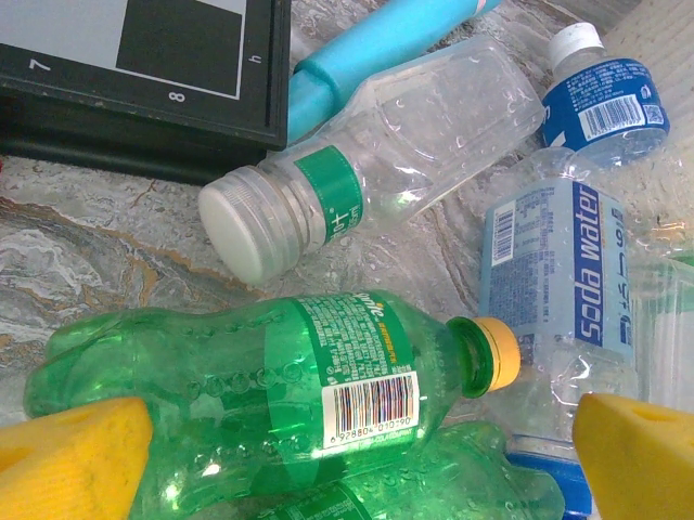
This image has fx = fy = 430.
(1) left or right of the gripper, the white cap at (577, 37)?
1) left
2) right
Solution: 2
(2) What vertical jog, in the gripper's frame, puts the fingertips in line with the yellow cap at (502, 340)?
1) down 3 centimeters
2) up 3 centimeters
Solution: 1
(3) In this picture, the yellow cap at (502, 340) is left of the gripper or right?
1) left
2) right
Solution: 2
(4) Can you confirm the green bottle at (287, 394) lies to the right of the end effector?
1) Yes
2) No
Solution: 2
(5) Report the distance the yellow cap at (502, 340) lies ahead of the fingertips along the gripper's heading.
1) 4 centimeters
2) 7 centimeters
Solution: 2
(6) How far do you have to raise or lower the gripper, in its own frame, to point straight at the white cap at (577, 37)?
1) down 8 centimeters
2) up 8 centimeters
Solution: 2
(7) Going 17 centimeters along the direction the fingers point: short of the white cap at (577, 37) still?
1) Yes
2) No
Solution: 1
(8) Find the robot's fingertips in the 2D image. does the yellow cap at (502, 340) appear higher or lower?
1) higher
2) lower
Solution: 1
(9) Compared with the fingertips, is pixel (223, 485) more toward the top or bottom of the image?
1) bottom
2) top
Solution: 1
